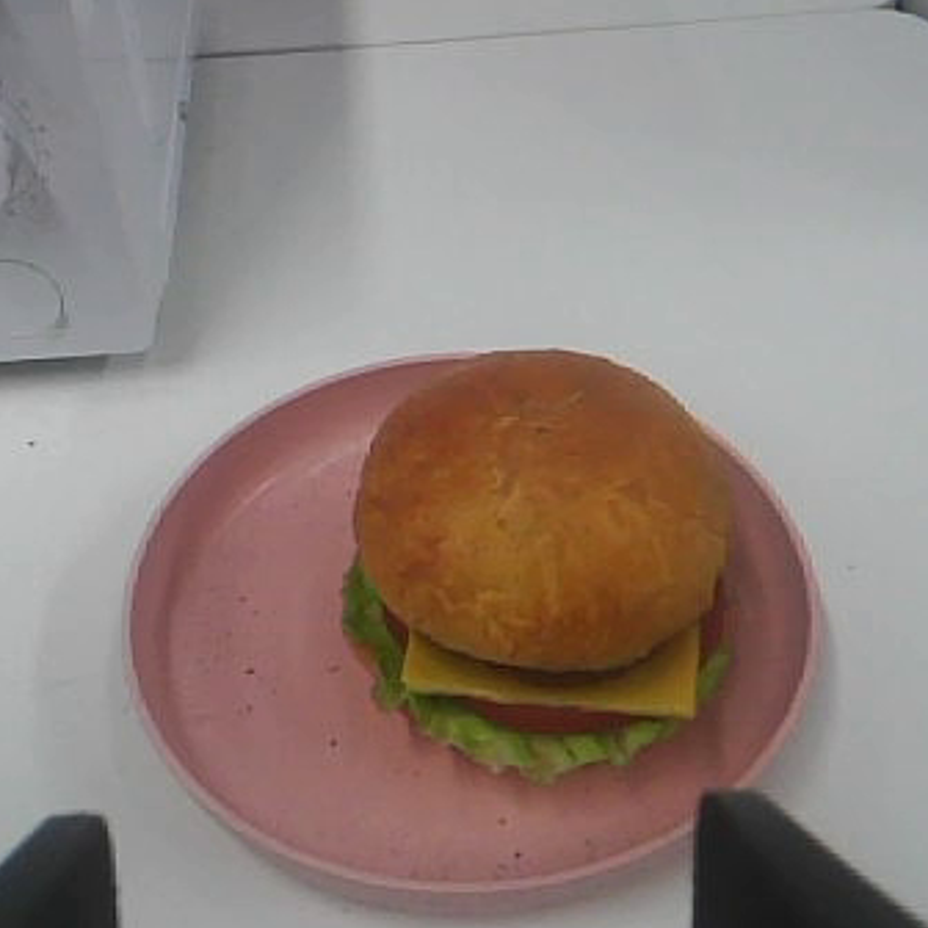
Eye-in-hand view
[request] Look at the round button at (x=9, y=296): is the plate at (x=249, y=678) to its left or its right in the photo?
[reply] Right.
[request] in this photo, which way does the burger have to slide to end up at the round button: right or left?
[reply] Left.
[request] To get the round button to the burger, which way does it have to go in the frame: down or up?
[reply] Down.
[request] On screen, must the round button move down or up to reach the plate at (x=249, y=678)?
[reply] Down.
